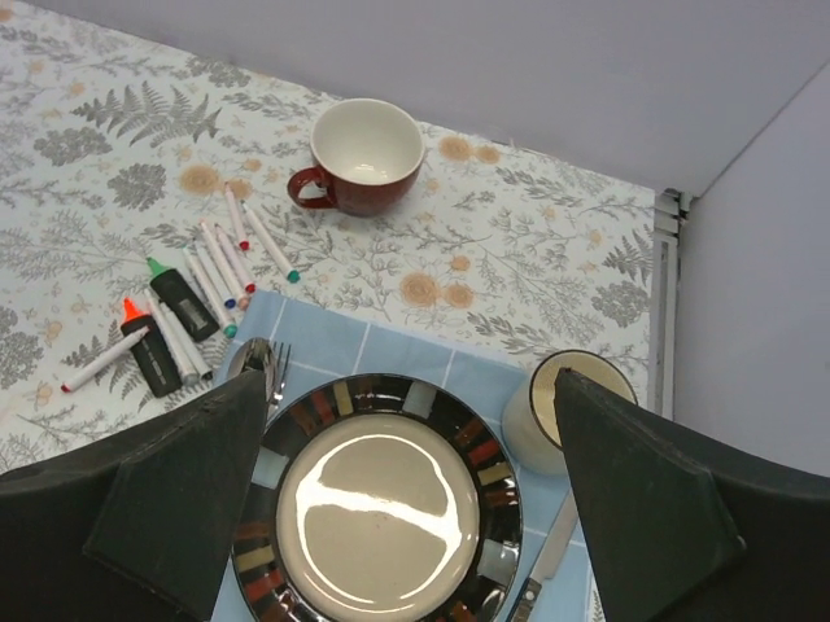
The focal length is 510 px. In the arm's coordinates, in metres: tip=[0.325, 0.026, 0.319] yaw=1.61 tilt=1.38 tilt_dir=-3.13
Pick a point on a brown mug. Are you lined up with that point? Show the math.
Brown mug: at (367, 143)
Where the gripper would land if lowered vertically: (362, 517)
Gap right in the image ≈ -0.016 m
Gap up in the image ≈ 0.362 m
Image right, in the arm's axes = (cos(yaw), sin(yaw)) = (cos(1.61), sin(1.61)) = (-0.039, 0.999)
Image up, in the arm's axes = (-sin(yaw), cos(yaw)) = (-0.999, -0.039)
Move = gap right × image right + gap up × image up = -0.016 × (-0.039, 0.999) + 0.362 × (-0.999, -0.039) = (-0.361, -0.030) m
Goal = tip + move = (0.325, 0.026) + (-0.361, -0.030) = (-0.036, -0.004) m
Distance to move = √((-0.361)² + (-0.030)²) = 0.362 m
Lined up (within 0.02 m)? 0.362 ≥ 0.02, so no
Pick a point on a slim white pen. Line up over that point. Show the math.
Slim white pen: at (108, 357)
Where the gripper would land if lowered vertically: (362, 517)
Gap right in the image ≈ -0.219 m
Gap up in the image ≈ 0.119 m
Image right, in the arm's axes = (cos(yaw), sin(yaw)) = (cos(1.61), sin(1.61)) = (-0.039, 0.999)
Image up, in the arm's axes = (-sin(yaw), cos(yaw)) = (-0.999, -0.039)
Move = gap right × image right + gap up × image up = -0.219 × (-0.039, 0.999) + 0.119 × (-0.999, -0.039) = (-0.110, -0.223) m
Goal = tip + move = (0.325, 0.026) + (-0.110, -0.223) = (0.215, -0.197) m
Distance to move = √((-0.110)² + (-0.223)²) = 0.249 m
Lined up before moving (within 0.02 m)? 0.249 ≥ 0.02, so no
